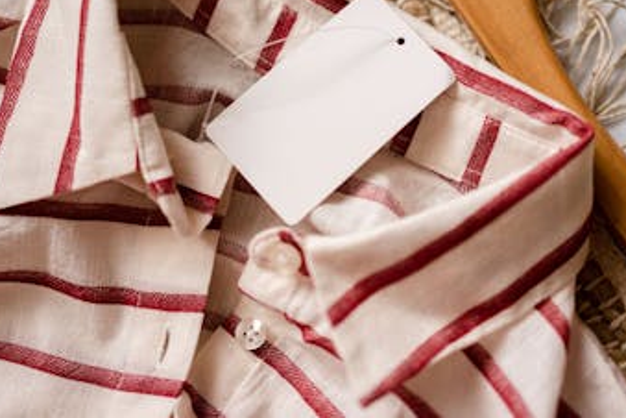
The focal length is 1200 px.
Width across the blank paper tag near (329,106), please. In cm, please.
The breadth of the blank paper tag near (329,106) is about 4.8 cm.
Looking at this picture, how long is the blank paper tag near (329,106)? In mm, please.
The span of the blank paper tag near (329,106) along its longest direction is 82 mm.
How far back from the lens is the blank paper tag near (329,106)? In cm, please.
In this image, the depth of the blank paper tag near (329,106) is roughly 44.2 cm.
